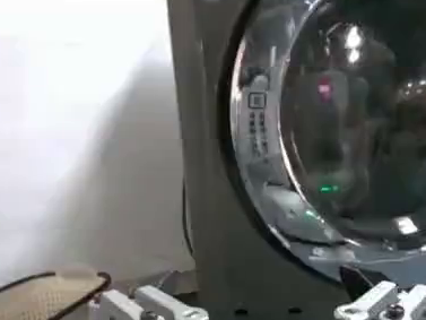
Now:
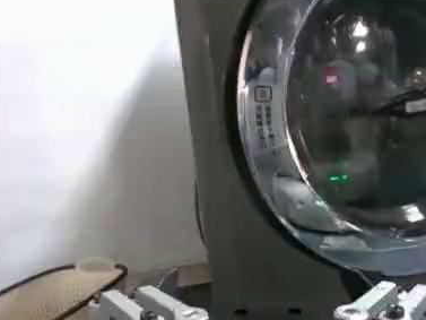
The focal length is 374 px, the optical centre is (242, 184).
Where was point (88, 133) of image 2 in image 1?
[74, 137]
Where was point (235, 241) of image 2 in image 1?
[224, 251]
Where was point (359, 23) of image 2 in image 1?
[353, 33]
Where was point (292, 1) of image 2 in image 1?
[286, 9]
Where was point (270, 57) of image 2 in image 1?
[264, 64]
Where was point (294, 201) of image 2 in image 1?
[285, 211]
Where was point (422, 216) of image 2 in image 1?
[414, 229]
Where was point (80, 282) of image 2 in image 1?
[61, 290]
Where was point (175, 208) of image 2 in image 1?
[161, 215]
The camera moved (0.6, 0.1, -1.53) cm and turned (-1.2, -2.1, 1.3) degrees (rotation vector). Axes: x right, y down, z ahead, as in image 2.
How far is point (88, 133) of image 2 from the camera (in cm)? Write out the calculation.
Same point in image 1: (74, 137)
Lens distortion: small
With the camera's turn undone = (74, 137) rotated by (1.2, 2.1, -1.3) degrees = (89, 133)
Parallax in x = 89 - 88 = 1 px, too small to triangulate
Depth ≈ 139.2 cm
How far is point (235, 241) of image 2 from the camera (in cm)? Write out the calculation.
Same point in image 1: (224, 251)
Lens distortion: small
With the camera's turn undone = (224, 251) rotated by (1.2, 2.1, -1.3) degrees = (239, 243)
Parallax in x = 239 - 235 = 4 px, too small to triangulate
Depth ≈ 59.1 cm
